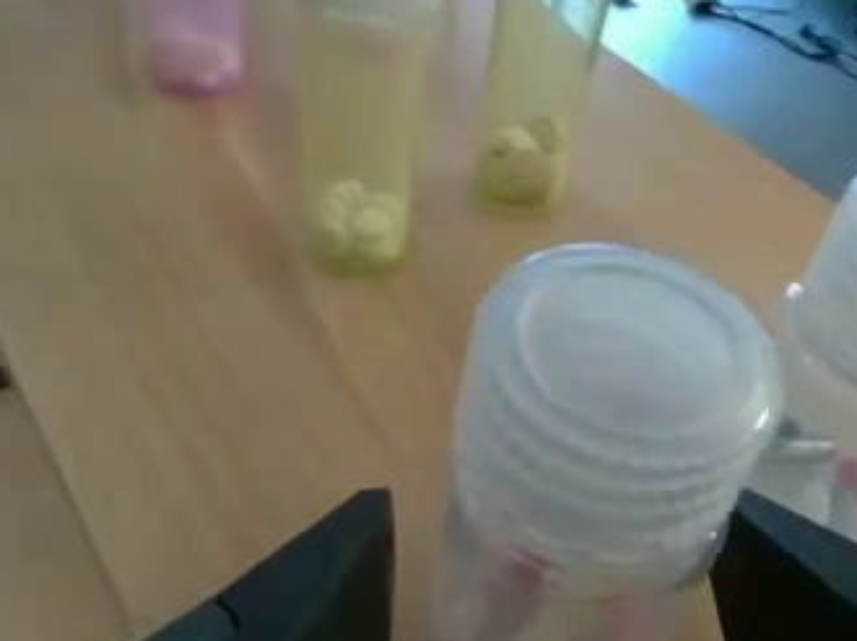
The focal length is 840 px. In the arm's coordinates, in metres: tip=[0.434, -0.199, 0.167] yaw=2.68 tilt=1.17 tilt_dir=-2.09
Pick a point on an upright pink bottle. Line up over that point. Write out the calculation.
Upright pink bottle: pixel (611, 481)
Spot straight below the gripper: (563, 520)
Error right in the picture: about 0.000 m
Error up in the picture: about -0.013 m (measured in the arm's xy plane; from this camera angle, the point appears above the landing spot)
Picture right, in the arm's axes = (cos(yaw), sin(yaw)) = (cos(2.68), sin(2.68)) = (-0.895, 0.445)
Picture up, in the arm's axes = (-sin(yaw), cos(yaw)) = (-0.445, -0.895)
Move = error right * picture right + error up * picture up = 0.000 * (-0.895, 0.445) + (-0.013) * (-0.445, -0.895) = (0.006, 0.012) m
Goal = tip + move = (0.434, -0.199) + (0.006, 0.012) = (0.440, -0.187) m
Length of the move = sqrt(0.006^2 + 0.012^2) = 0.013 m
Lined up to begin with (within 0.02 m)? 0.013 < 0.02, so yes
